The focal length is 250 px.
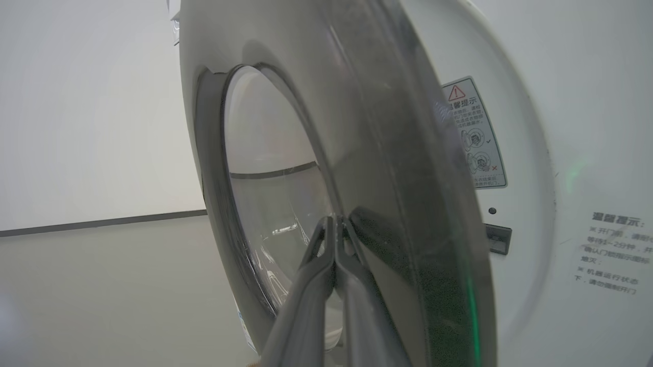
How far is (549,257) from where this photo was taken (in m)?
0.142

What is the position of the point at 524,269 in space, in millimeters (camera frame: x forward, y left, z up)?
(159, -129, -56)

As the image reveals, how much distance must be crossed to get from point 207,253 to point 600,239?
116.5 cm

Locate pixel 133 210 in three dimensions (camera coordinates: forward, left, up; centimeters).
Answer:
(127.0, 98.8, -14.2)

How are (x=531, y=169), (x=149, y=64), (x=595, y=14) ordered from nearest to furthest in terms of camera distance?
(x=595, y=14), (x=531, y=169), (x=149, y=64)

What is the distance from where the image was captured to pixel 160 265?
98.9 centimetres

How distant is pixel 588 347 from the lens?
0.135 m

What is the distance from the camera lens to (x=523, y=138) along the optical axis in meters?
0.139

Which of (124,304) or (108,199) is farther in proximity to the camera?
(108,199)

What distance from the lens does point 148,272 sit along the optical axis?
94.9cm

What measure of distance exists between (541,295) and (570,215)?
5.7 centimetres

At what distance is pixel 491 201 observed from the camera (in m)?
0.164

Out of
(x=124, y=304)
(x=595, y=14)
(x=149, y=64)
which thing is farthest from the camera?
(x=149, y=64)

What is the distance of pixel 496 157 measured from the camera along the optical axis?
0.508 feet

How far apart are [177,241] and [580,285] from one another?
4.467ft

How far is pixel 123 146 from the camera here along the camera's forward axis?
1.165 m

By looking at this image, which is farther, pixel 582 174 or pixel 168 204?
pixel 168 204

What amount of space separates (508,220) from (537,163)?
0.142 ft

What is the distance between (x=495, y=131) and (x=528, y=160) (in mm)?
25

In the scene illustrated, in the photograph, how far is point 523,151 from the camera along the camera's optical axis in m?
0.142

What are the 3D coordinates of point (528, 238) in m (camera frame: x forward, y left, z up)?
(0.153, -0.126, -0.035)

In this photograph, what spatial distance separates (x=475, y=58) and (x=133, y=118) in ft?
4.679

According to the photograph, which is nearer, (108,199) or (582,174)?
(582,174)
